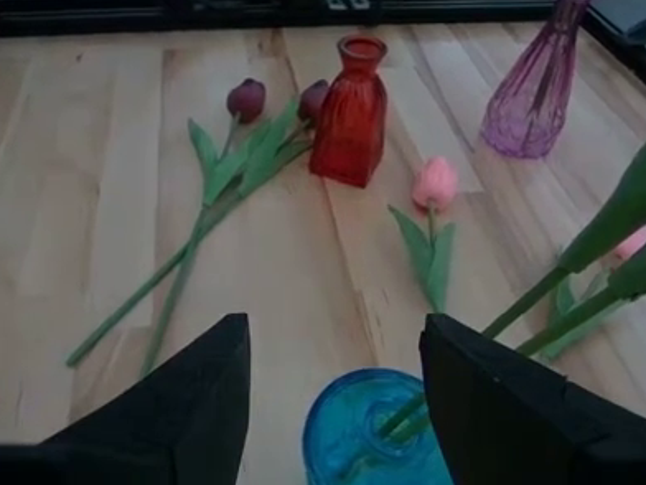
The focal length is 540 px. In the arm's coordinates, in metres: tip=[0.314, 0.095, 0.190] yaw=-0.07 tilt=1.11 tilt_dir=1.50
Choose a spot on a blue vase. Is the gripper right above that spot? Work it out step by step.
Blue vase: at (376, 446)
Where the gripper would land: below the image
Offset right in the image ≈ 0.024 m
Offset up in the image ≈ 0.026 m
Image right, in the arm's axes = (cos(yaw), sin(yaw)) = (cos(-0.07), sin(-0.07)) = (0.998, -0.070)
Image up, in the arm's axes = (-sin(yaw), cos(yaw)) = (0.070, 0.998)
Move = offset right × image right + offset up × image up = 0.024 × (0.998, -0.070) + 0.026 × (0.070, 0.998) = (0.026, 0.024) m
New position = tip + move = (0.314, 0.095) + (0.026, 0.024) = (0.340, 0.119) m
Distance to move = √(0.026² + 0.024²) = 0.035 m
Lined up (within 0.02 m)? 0.035 ≥ 0.02, so no
